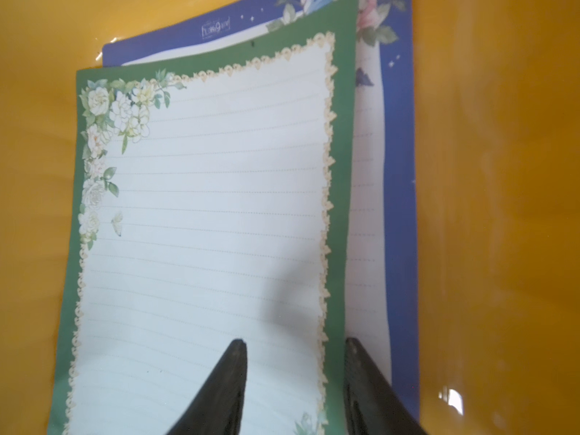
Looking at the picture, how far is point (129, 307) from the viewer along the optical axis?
0.445 ft

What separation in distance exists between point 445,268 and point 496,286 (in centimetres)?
1.4

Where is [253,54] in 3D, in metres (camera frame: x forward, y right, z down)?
(0.110, -0.016, -0.069)

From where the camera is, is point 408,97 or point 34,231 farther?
point 34,231

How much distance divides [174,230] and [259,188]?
0.053 metres

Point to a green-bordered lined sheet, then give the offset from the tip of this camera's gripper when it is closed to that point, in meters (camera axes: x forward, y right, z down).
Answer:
(201,207), offset (0.024, -0.043, -0.055)

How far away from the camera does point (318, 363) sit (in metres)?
0.098

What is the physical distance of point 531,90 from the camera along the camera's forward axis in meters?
0.073

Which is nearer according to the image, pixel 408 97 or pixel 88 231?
pixel 408 97

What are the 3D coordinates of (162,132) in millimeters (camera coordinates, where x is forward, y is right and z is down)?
(129, -68, -42)

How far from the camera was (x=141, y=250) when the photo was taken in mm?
133

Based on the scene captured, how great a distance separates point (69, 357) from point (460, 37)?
23.9 centimetres

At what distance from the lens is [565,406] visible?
70mm

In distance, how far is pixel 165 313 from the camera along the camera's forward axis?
0.127 meters

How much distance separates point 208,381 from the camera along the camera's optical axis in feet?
0.237

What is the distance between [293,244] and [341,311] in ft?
0.102

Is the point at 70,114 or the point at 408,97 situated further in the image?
the point at 70,114

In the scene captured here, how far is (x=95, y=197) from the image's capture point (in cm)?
14.4
